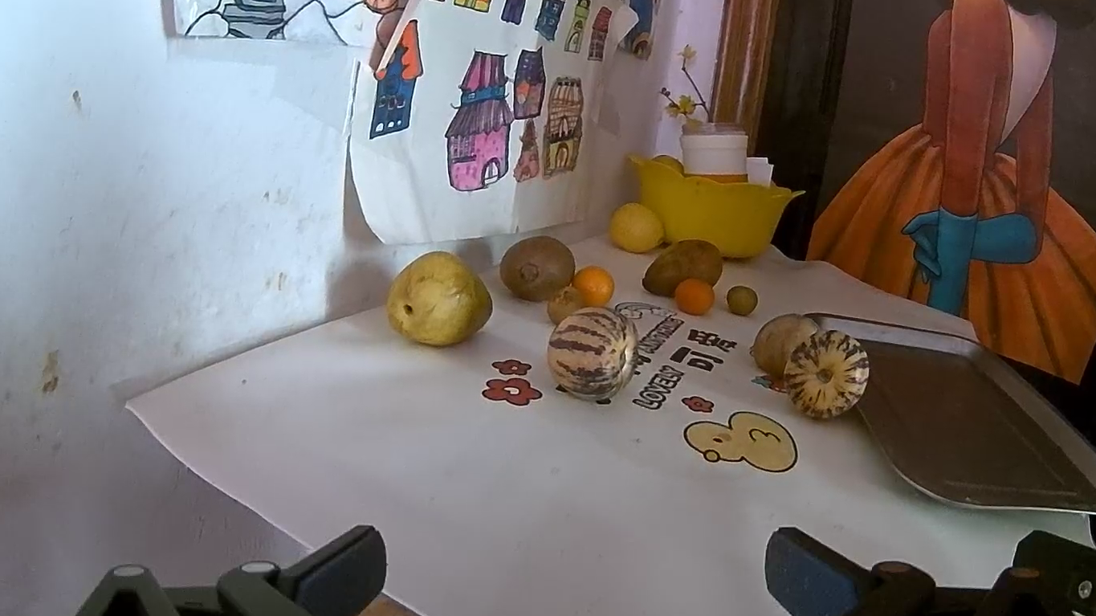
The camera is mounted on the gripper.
Question: More than 11 cm wide: is that true of the yellow pear seen at (x=438, y=303)? (yes/no)
Answer: No

Question: Quick check: width of the lemon seen at (x=634, y=227)?
Answer: About 6.1 cm

Question: whats closer to the camera the yellow bowl seen at (x=737, y=216) or the metal tray seen at (x=951, y=415)
Answer: The metal tray

Question: The lemon seen at (x=634, y=227) or the yellow pear seen at (x=438, y=303), farther from camera?
Answer: The lemon

